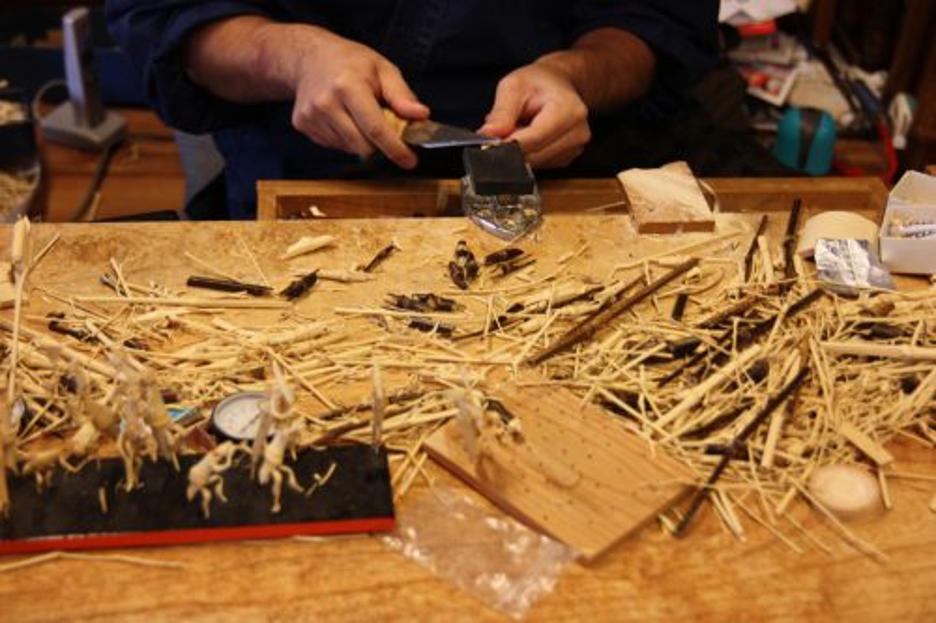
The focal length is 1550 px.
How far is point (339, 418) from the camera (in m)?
1.12
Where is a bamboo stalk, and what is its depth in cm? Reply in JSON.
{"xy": [182, 302], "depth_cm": 120.2}
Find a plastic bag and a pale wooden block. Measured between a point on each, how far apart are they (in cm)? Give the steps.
Plastic bag: pixel (480, 550), depth ≈ 104.5 cm
Pale wooden block: pixel (568, 470), depth ≈ 107.6 cm
Difference in the image plane ≈ 8.0 cm
Depth difference = 107.6 - 104.5 = 3.1 cm
Total distance = √(difference in the image plane² + depth difference²) = √(8.0² + 3.1²) = 8.6 cm
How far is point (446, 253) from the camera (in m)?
1.28
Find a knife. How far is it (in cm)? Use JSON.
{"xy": [435, 133], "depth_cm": 132.6}
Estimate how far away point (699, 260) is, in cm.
128.1
